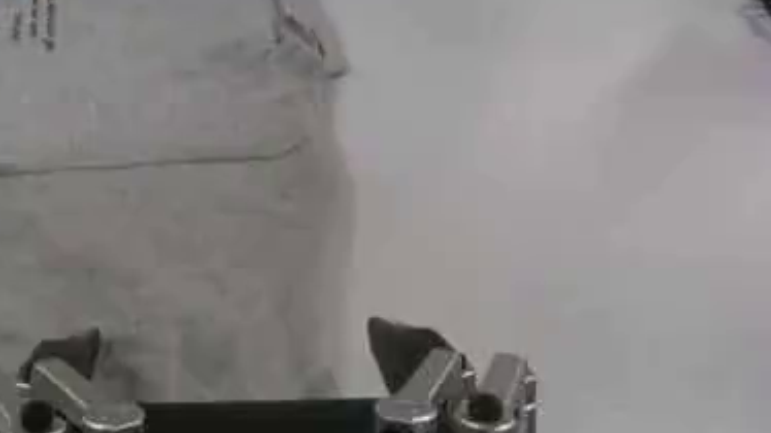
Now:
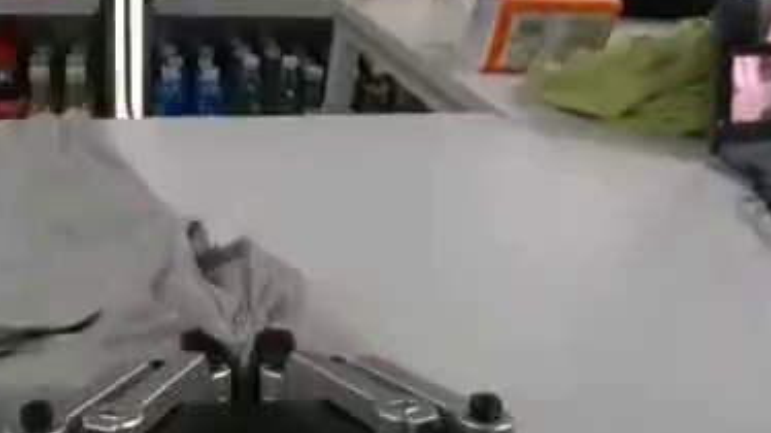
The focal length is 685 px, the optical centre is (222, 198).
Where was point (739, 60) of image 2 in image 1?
out of view
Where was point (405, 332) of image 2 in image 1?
[438, 52]
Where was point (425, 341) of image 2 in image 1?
[454, 57]
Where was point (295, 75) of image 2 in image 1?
out of view
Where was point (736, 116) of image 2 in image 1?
out of view
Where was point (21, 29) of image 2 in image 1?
out of view
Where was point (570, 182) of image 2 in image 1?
out of view
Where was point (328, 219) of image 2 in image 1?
out of view
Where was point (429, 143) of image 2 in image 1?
out of view
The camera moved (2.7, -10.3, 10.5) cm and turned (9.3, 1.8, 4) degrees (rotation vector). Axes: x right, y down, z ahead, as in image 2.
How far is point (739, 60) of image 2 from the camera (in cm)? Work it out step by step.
Same point in image 1: out of view, so can't triangulate
Estimated depth ≈ 59.6 cm
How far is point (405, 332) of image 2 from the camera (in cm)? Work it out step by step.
Same point in image 1: (438, 52)
Lens distortion: small
Corrected for the turn = (438, 52) rotated by (-9.3, -1.8, -4) degrees = (403, 153)
Parallax in y = 153 − 332 = -179 px
Pixels from centre = 153 − 198 = -45 px
Depth = (focal length × move down − pixels from centre × move ahead) ÷ parallax = (685 × (-10.3) − (-45) × 10.5) ÷ (-179) = (-7055.5 − (-472.5)) ÷ (-179) = -6583 ÷ (-179) = 36.8 cm
